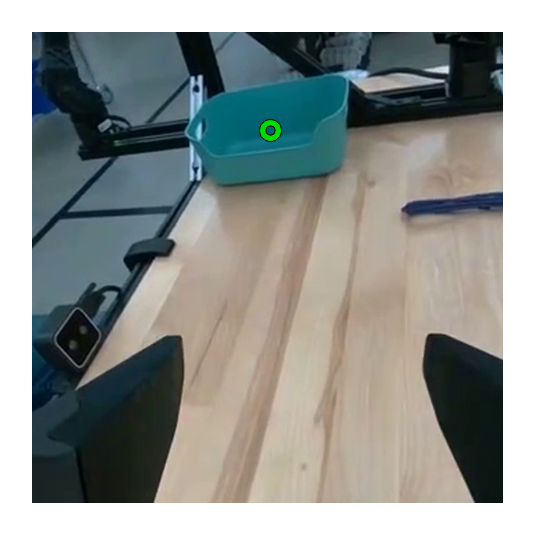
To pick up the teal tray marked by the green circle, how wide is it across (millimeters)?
188
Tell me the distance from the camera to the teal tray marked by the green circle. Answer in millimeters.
637
